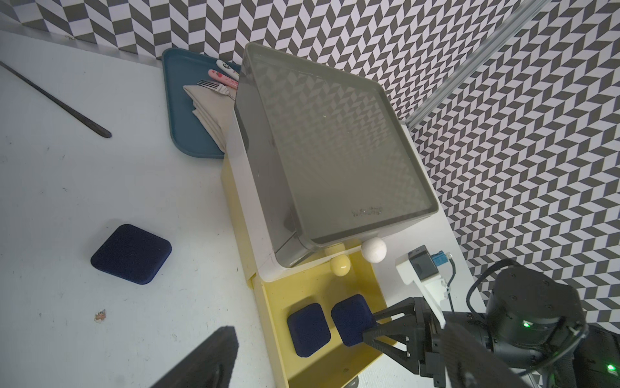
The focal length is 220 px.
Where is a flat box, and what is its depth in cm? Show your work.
Pixel: (308, 328)
Endpoints: (291, 337), (327, 324)
Apparent size = sqrt((327 - 291)**2 + (337 - 324)**2) = 38 px
True size ~ 5.9 cm
Depth = focal length * true size / apparent size = 220 * 5.9 / 38 = 34.2 cm
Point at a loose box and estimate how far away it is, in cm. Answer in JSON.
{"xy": [130, 253], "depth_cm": 26.2}
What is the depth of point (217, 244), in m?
0.33
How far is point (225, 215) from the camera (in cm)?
35.2
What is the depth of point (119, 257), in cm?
25.6
